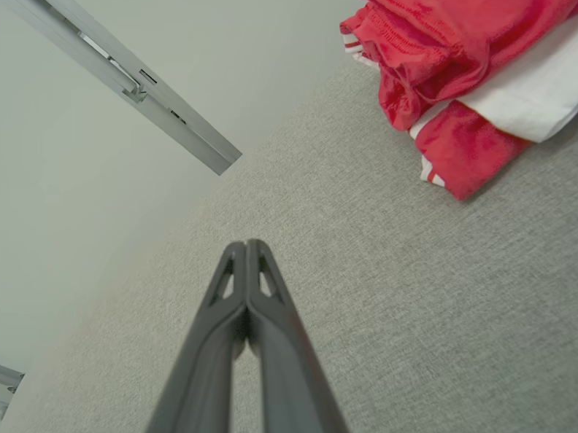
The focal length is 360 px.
Need depth of the point at (168, 216) from the camera. I need it in centimetres. Tell me briefly. -> Looks like 81.1 cm.
Say whether the point at (544, 266) sits closer to the lens than the point at (194, 259) does. -> Yes
Which sits in front relative to the camera, the point at (92, 336) or the point at (163, 68)? Tell me briefly. -> Closer: the point at (92, 336)
Work out which of the point at (517, 160) and the point at (245, 189) is closer to the camera. Answer in a sentence. -> The point at (517, 160) is closest.
